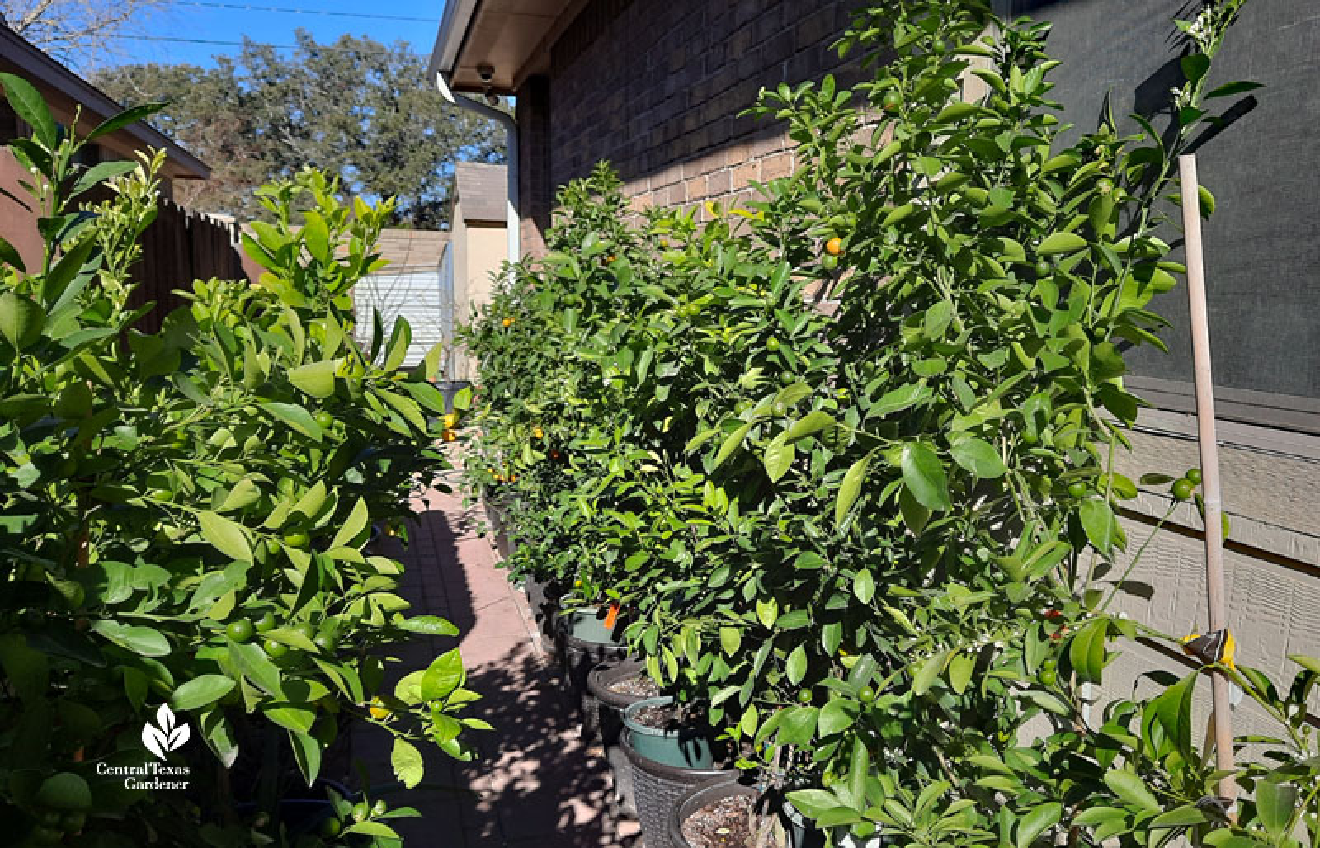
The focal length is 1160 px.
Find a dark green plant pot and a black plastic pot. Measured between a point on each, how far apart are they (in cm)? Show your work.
Dark green plant pot: pixel (586, 655), depth ~ 337.3 cm
Black plastic pot: pixel (614, 725), depth ~ 304.3 cm
Offset across the image ~ 15.0 cm
Depth offset = 337.3 - 304.3 = 33.0 cm
Distance = sqrt(offset across the image**2 + depth offset**2) = sqrt(15.0**2 + 33.0**2) = 36.2 cm
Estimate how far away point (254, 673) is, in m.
1.59
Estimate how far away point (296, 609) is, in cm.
177.5
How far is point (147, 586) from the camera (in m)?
1.61
